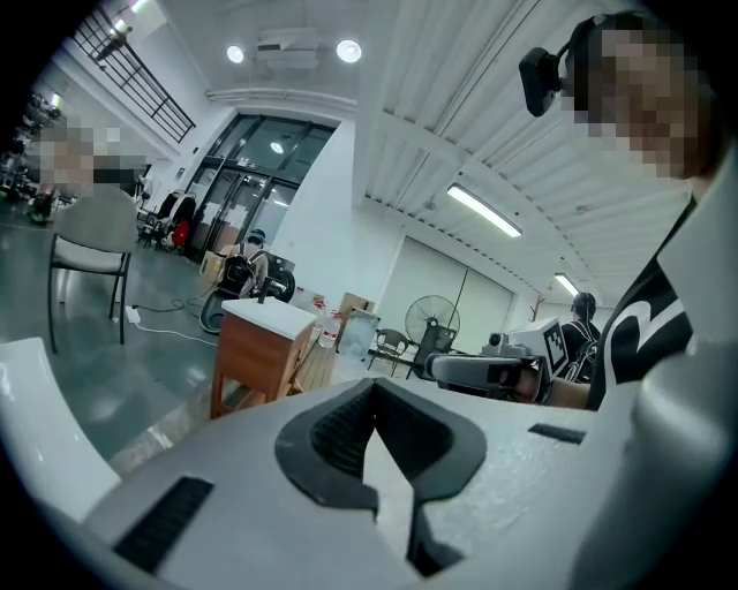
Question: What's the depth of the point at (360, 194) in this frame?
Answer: The camera is 290 cm from the point at (360, 194).

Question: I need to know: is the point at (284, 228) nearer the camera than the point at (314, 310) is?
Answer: no

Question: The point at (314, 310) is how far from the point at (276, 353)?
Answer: About 174 cm apart.

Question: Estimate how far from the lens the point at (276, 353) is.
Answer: About 77 cm.

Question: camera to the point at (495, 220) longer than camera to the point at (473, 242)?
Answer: no

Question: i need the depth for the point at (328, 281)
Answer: Maybe 333 cm.

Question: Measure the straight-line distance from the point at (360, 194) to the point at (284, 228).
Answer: approx 165 cm

